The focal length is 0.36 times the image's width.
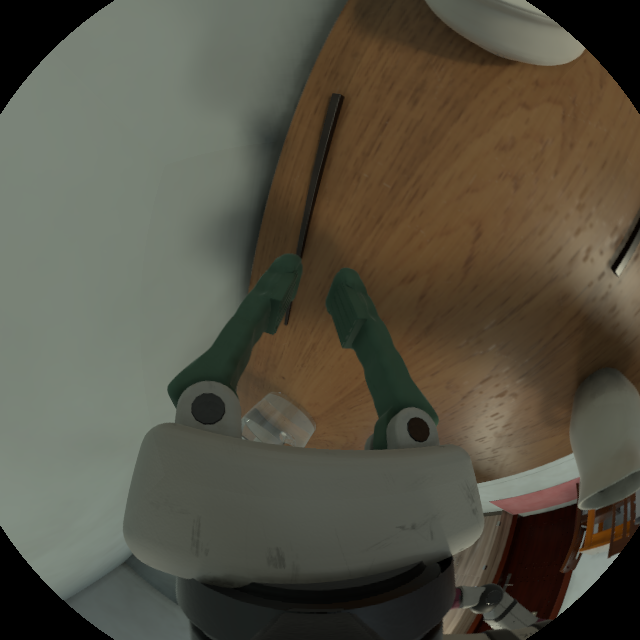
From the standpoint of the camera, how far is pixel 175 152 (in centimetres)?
9.3

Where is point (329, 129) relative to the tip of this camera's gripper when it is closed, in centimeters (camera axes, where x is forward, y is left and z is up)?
(-1.8, -0.9, 10.5)

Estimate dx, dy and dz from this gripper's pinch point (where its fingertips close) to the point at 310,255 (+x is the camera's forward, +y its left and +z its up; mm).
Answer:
(59, 5, 34)

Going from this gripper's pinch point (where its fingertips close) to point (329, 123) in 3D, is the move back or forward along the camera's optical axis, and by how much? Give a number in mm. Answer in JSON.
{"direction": "back", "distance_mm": 21}

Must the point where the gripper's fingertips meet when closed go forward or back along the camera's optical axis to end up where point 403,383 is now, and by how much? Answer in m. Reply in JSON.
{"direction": "back", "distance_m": 0.053}

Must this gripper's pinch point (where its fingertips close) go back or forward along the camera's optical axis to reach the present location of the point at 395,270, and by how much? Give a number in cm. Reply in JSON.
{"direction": "forward", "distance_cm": 2.4}

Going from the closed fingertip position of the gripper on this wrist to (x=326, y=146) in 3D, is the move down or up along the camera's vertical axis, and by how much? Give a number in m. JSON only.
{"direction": "up", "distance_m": 0.097}

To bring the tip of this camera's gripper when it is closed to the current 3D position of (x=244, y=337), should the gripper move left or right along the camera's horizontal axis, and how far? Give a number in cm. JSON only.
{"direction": "left", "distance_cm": 2.3}

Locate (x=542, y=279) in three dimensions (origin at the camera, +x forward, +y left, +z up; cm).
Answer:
(9.6, -14.4, 2.6)

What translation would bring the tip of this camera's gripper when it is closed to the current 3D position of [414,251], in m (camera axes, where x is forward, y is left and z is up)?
(0.009, -0.068, 0.025)

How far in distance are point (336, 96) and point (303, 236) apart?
0.114m

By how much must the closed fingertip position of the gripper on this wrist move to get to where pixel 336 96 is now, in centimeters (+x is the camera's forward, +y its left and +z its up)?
(-3.6, -1.4, 12.3)

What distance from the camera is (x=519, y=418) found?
0.150 meters

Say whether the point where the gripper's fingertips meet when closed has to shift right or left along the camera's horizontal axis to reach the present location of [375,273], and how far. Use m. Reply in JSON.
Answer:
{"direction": "right", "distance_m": 0.045}

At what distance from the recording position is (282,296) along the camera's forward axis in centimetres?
9.7

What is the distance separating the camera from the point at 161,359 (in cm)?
21.7

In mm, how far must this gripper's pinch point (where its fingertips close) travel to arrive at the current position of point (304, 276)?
78

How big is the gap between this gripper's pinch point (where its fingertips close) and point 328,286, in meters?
0.068
